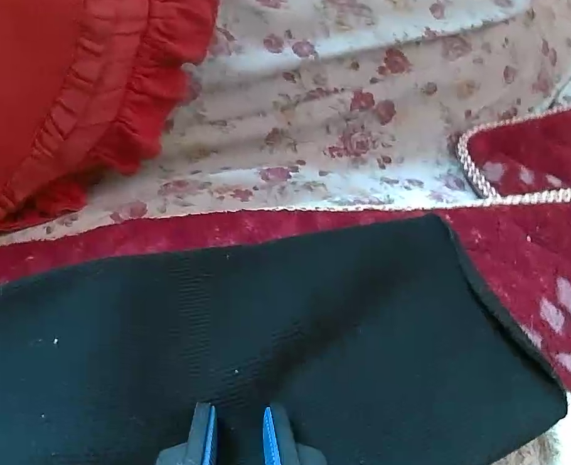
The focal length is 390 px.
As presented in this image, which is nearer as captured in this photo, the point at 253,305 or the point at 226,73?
the point at 253,305

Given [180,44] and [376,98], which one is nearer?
[180,44]

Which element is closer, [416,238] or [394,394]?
[394,394]

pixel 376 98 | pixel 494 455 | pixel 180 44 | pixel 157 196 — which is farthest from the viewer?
pixel 376 98

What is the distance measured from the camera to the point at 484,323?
0.429 feet

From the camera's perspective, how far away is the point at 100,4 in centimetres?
18.7

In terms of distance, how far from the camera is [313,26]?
297 mm

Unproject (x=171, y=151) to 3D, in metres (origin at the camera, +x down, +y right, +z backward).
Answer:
(-0.068, -0.089, -0.299)

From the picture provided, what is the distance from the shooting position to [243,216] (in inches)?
7.92

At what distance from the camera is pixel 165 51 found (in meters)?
0.232

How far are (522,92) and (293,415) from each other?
421 millimetres

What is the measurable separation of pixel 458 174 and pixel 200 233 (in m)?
0.260

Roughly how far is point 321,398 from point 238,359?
3.0 centimetres

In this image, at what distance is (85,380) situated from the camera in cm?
10.3

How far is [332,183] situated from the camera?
0.296 meters

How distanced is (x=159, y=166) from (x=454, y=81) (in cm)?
28.5

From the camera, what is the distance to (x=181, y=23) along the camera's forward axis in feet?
0.742

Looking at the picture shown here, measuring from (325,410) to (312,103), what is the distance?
0.264 m

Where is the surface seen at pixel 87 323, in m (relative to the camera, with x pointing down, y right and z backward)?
(0.029, -0.068, -0.118)

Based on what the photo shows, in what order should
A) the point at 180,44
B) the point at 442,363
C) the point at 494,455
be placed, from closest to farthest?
1. the point at 494,455
2. the point at 442,363
3. the point at 180,44

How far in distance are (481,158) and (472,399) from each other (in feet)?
0.890

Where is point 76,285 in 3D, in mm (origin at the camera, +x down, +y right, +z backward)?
(17, -78, -130)

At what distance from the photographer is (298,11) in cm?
29.3
